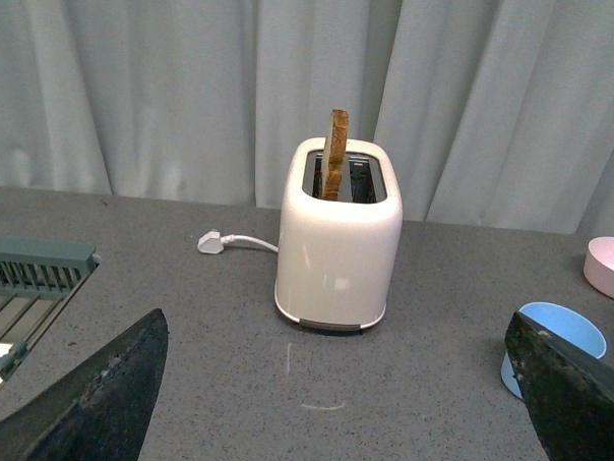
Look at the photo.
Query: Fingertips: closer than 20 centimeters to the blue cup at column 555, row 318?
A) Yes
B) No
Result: B
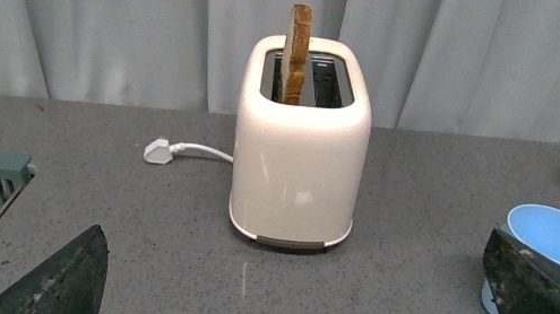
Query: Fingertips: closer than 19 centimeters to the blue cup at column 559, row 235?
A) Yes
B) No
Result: B
